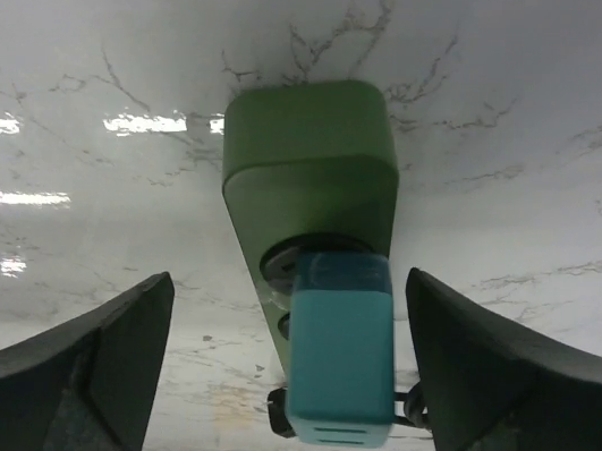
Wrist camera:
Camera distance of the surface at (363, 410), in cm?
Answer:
Around 10.4 cm.
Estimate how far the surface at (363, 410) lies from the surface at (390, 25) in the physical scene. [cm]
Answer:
Looks like 9.3 cm.
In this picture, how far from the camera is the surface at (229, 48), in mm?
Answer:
113 mm or so.
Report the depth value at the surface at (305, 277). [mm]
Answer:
Maybe 120 mm.
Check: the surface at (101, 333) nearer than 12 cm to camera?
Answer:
Yep.
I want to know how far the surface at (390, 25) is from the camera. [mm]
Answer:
I'd say 108 mm.
